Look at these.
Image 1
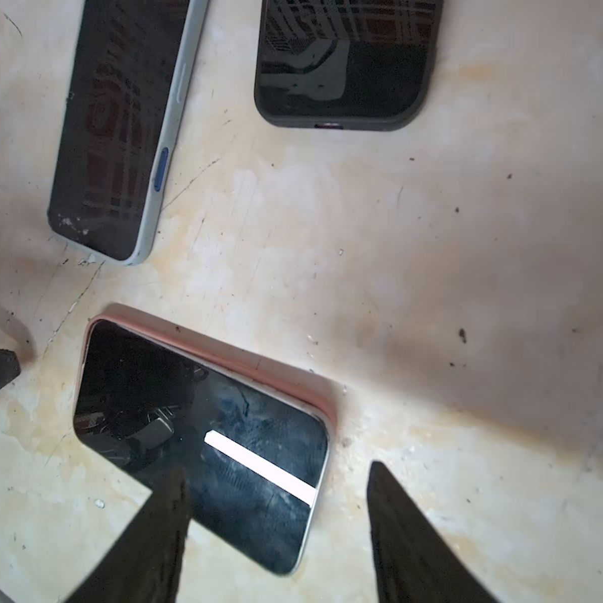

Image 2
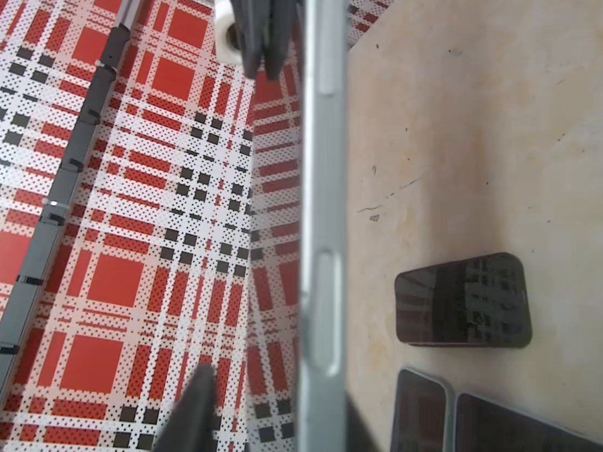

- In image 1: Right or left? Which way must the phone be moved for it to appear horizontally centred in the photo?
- Right.
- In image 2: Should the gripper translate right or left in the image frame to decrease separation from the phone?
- Right.
